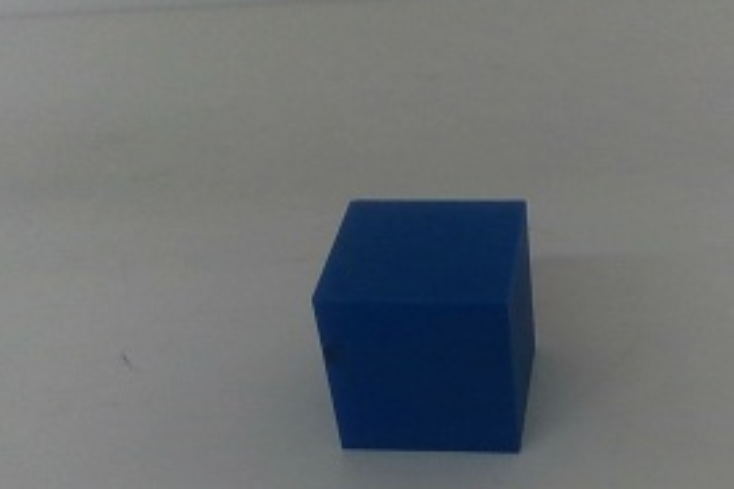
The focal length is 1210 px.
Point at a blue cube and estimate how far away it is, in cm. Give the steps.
Pixel: (423, 326)
Edges: (423, 200), (423, 450)
Size in pixels = 450 - 200 = 250 px
True size ≈ 7.0 cm
Distance = focal length · true size / size in pixels = 1210 · 7.0 / 250 = 33.9 cm
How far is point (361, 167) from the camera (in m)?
0.47
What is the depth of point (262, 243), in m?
0.43
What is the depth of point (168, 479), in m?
0.34
